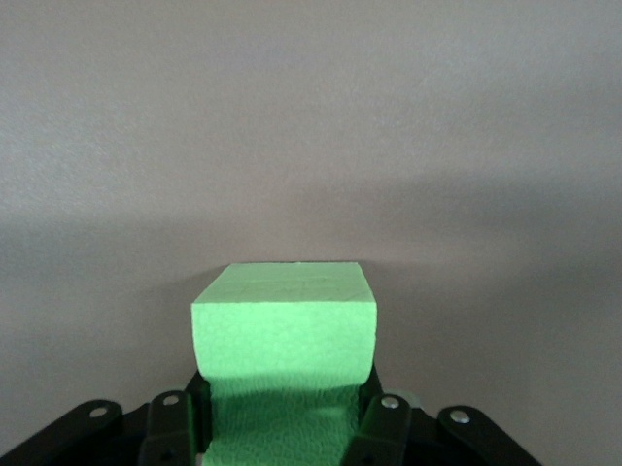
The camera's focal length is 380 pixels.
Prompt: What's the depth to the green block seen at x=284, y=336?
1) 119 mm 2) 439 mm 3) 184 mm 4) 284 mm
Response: 1

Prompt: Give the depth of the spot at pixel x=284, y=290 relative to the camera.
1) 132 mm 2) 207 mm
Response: 1

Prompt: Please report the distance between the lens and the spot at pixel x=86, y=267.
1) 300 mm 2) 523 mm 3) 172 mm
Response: 3

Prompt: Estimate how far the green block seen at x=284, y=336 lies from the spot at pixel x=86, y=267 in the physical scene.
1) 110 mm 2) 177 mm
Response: 1

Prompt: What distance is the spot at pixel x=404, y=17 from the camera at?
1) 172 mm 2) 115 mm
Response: 1

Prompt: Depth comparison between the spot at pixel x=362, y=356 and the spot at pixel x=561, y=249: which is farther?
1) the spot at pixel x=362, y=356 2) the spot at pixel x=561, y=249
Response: 2

